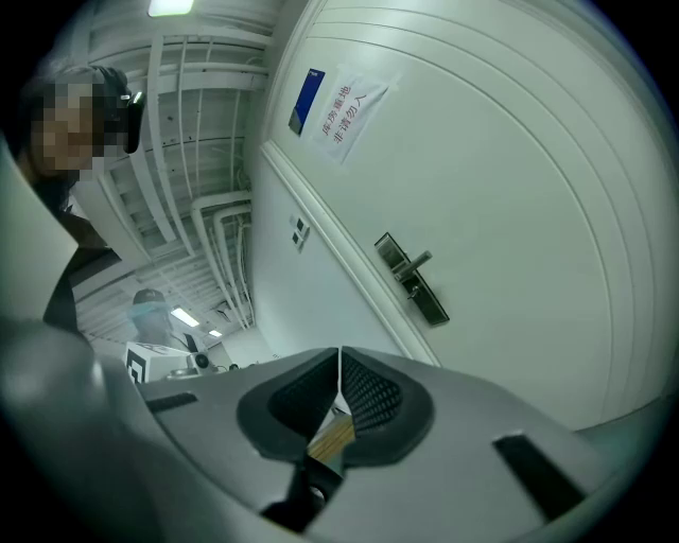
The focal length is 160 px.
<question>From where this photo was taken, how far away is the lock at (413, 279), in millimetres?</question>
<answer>about 448 mm</answer>
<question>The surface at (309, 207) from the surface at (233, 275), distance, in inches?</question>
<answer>about 86.7 in</answer>
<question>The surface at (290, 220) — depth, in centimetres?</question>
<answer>about 85.4 cm</answer>
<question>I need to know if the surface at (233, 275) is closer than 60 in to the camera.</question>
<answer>no</answer>
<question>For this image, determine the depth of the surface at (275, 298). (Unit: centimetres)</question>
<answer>about 169.0 cm</answer>
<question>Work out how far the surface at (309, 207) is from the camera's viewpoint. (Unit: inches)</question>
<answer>about 26.0 in</answer>
